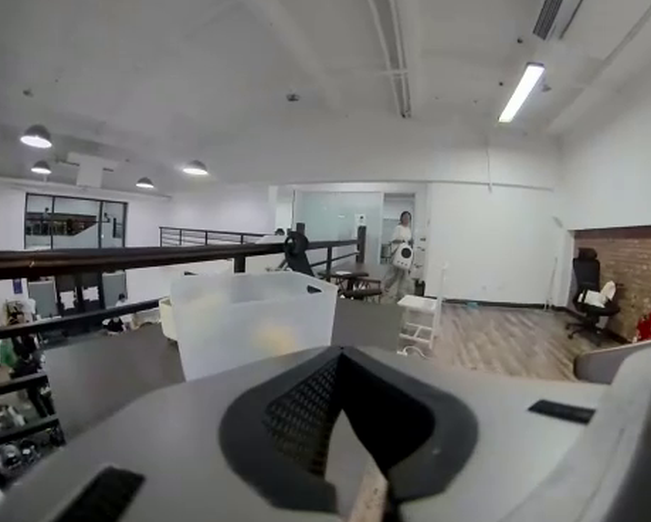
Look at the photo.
Is it more than 0.7 m from the camera to the point at (265, 312)? Return JSON.
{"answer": false}
In this picture, how far from the camera is the basket at (254, 322)? (Unit: metres) Round it. Return JSON.
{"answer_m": 0.4}
distance from the point at (240, 68) to the basket at (254, 322)? (Unit: metres) Round it. Return JSON.
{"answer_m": 3.5}
What's the distance between the point at (407, 175) and the point at (470, 193)? (Unit: metres) Round it. Return JSON.
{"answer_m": 1.1}
How do the point at (407, 175) and the point at (288, 342) compare, which is closer to the camera? Return JSON.
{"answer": "point at (288, 342)"}
